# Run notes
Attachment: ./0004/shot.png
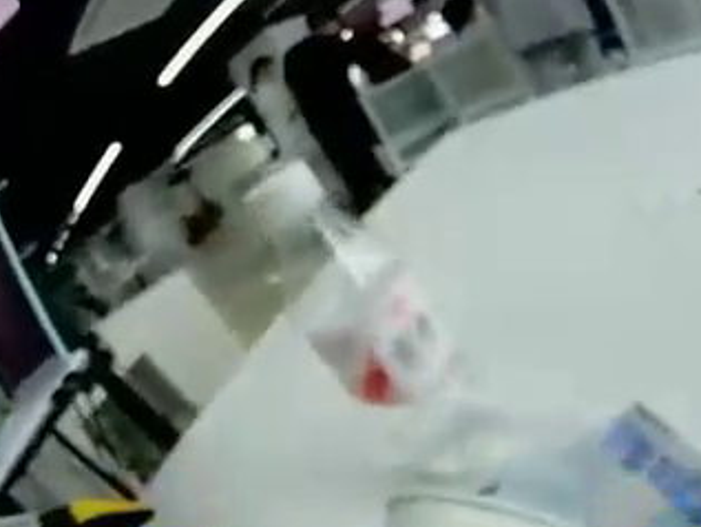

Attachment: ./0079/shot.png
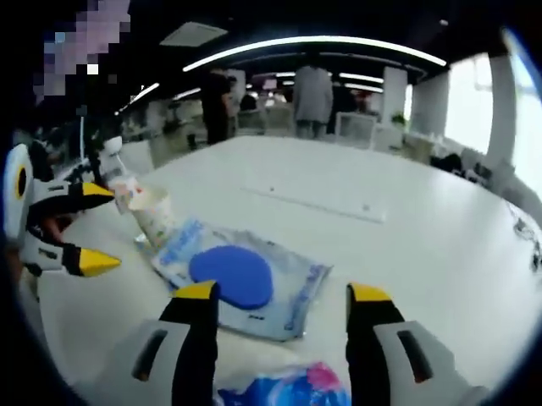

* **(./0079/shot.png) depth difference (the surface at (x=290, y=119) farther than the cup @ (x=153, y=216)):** 6.2 feet
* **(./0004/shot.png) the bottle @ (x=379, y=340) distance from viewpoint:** 0.6 feet
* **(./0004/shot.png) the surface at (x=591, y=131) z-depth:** 1.8 feet
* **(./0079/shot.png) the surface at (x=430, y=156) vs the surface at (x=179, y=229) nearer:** the surface at (x=179, y=229)
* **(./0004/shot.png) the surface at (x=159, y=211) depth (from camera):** 16.3 feet
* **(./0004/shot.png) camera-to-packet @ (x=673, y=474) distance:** 0.5 feet
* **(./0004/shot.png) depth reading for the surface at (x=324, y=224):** 0.7 feet
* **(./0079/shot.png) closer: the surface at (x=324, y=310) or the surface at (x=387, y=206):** the surface at (x=324, y=310)
